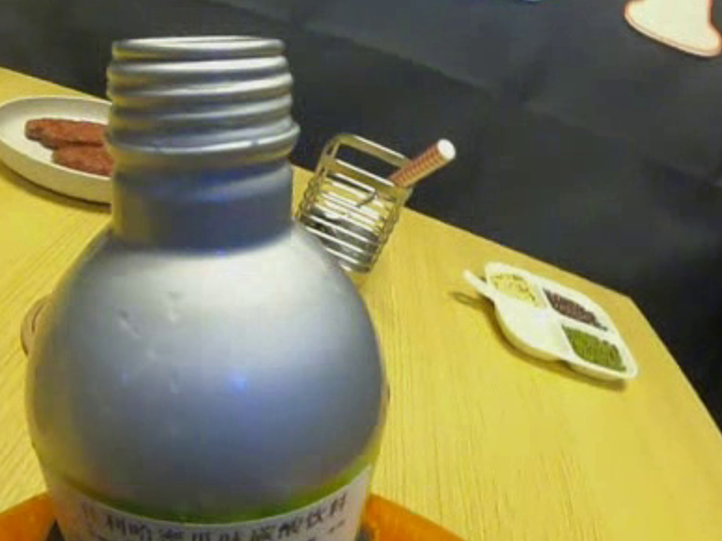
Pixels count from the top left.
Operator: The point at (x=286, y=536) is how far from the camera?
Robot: 9.0 centimeters
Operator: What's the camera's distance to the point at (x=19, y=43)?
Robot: 71.4 centimeters
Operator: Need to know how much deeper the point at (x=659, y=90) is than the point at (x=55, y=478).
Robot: 66.7 centimeters
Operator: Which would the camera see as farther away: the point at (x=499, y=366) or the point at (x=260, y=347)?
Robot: The point at (x=499, y=366)
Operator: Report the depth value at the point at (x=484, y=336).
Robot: 46.7 centimeters
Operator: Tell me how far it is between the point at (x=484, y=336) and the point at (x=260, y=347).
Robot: 40.3 centimeters
